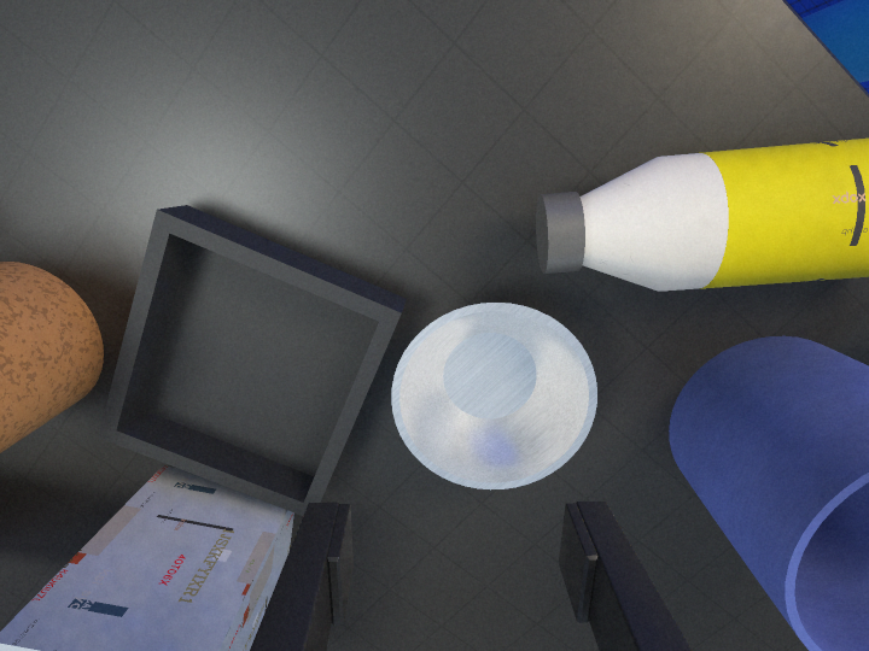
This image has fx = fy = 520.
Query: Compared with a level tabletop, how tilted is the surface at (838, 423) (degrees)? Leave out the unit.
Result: 90
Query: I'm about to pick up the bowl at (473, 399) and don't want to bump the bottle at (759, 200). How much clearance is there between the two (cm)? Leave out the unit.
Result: 1.4
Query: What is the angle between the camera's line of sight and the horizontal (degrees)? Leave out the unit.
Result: 73
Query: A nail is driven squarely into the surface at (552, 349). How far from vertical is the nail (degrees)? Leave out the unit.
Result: 55
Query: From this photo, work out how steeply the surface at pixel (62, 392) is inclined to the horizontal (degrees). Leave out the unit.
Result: 88
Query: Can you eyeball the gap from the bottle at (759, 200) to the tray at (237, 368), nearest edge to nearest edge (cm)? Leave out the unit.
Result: 5.8
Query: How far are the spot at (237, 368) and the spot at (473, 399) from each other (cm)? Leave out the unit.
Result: 11.2
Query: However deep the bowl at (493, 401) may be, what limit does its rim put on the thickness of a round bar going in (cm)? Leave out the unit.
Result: 7.8
